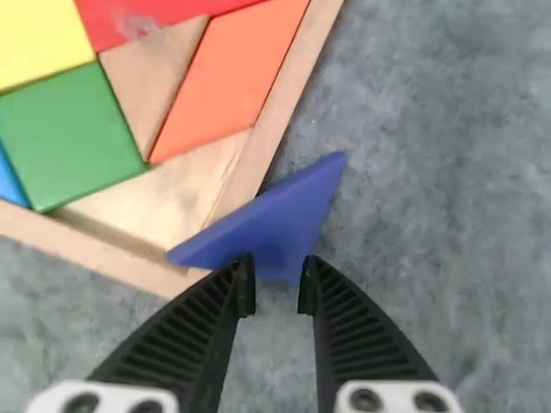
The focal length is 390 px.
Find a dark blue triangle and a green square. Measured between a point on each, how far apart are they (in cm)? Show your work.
Dark blue triangle: pixel (267, 218), depth ≈ 12.8 cm
Green square: pixel (65, 132), depth ≈ 11.9 cm
Offset in the image plane ≈ 6.7 cm
Depth offset = 12.8 - 11.9 = 0.9 cm
Distance = √(offset in the image plane² + depth offset²) = √(6.7² + 0.9²) = 6.8 cm
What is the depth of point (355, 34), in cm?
13.9
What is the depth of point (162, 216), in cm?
13.1
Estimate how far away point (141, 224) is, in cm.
13.1
